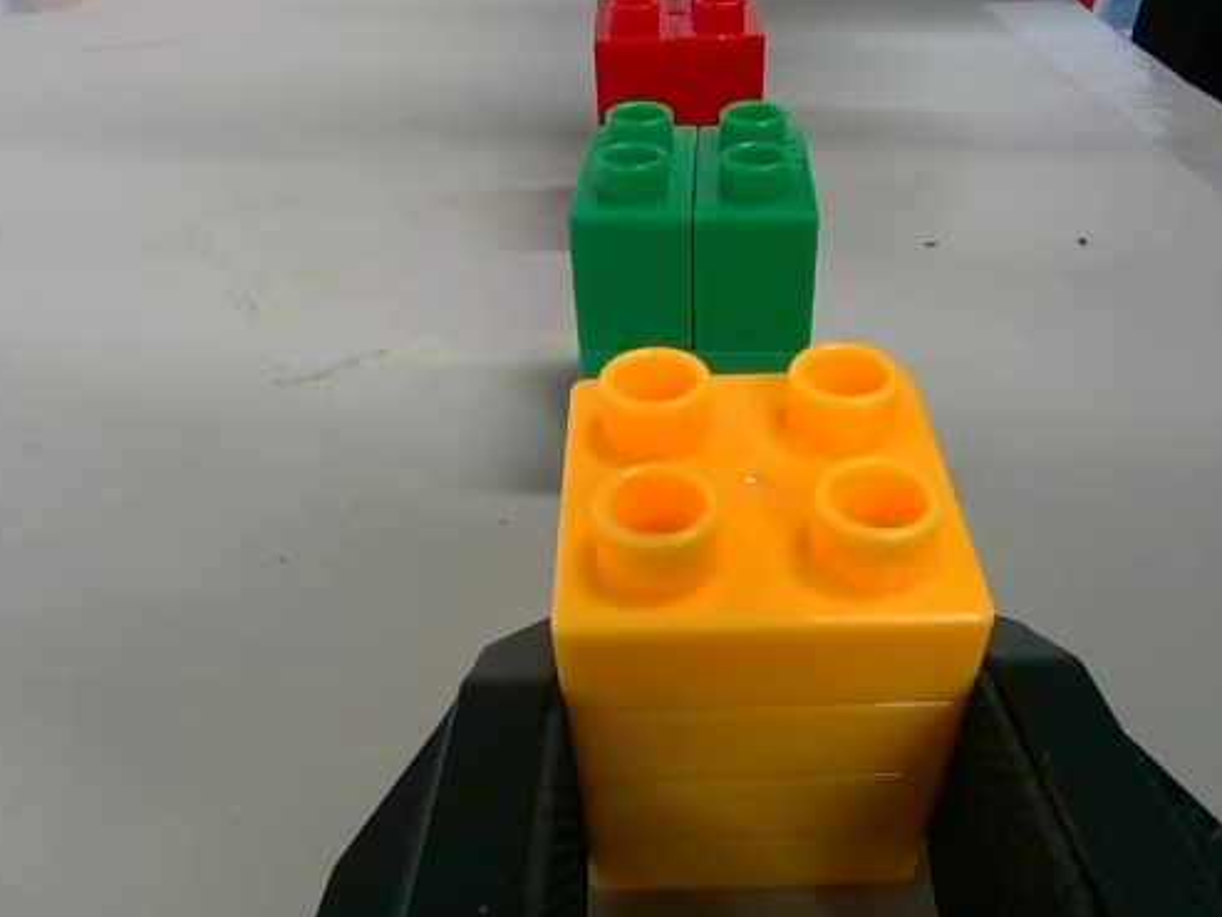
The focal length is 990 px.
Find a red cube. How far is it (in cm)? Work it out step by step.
Pixel: (687, 53)
Edge pixels: (596, 59), (764, 59)
Size in the image = 764 - 596 = 168 px
Physical size ≈ 3.0 cm
Depth = focal length * physical size / size in the image = 990 * 3.0 / 168 = 17.7 cm
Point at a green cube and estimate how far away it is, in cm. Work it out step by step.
Pixel: (633, 214)
Edge pixels: (570, 238), (689, 240)
Size in the image = sqrt((689 - 570)^2 + (240 - 238)^2) = 119 px
Physical size ≈ 1.5 cm
Depth = focal length * physical size / size in the image = 990 * 1.5 / 119 = 12.5 cm
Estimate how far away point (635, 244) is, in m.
0.12
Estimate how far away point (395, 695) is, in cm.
10.7
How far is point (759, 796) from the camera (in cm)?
8.6
